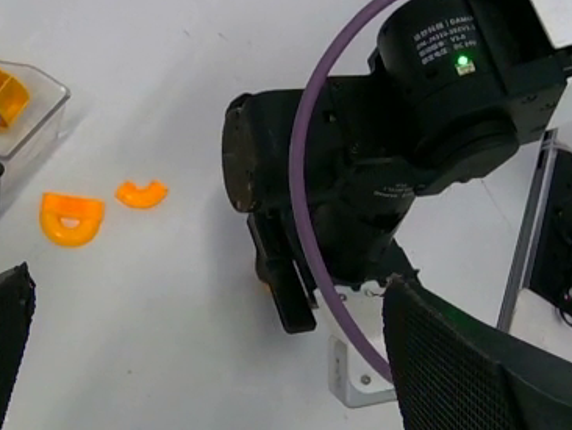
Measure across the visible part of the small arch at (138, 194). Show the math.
Actual span ≈ 4.2 cm
Endpoints: (116, 194), (166, 194)
Span in pixels = 166 − 116 = 50 px
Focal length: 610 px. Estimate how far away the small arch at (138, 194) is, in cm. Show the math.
Distance = focal length × actual span ÷ span in pixels = 610 × 4.2 ÷ 50 = 51.2 cm
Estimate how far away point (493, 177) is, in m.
0.658
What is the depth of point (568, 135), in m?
0.717
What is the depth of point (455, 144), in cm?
27.0
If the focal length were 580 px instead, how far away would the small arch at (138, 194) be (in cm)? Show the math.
Distance = focal length × actual span ÷ span in pixels = 580 × 4.2 ÷ 50 = 48.7 cm
